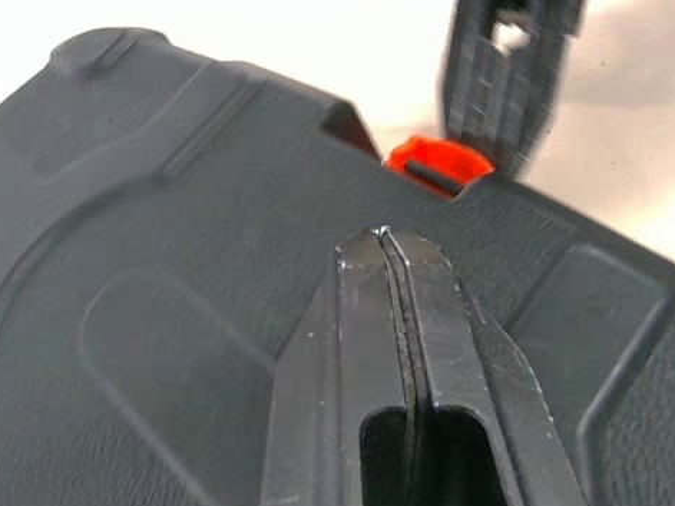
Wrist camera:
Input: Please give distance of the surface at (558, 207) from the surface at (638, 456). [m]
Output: 0.050 m
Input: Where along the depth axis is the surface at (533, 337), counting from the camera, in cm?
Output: 11.0 cm
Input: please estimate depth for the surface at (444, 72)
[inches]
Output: 6.1 in
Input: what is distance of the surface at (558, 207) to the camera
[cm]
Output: 12.1 cm
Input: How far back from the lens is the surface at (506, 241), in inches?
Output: 4.6 in
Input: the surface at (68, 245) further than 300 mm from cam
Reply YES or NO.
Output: NO
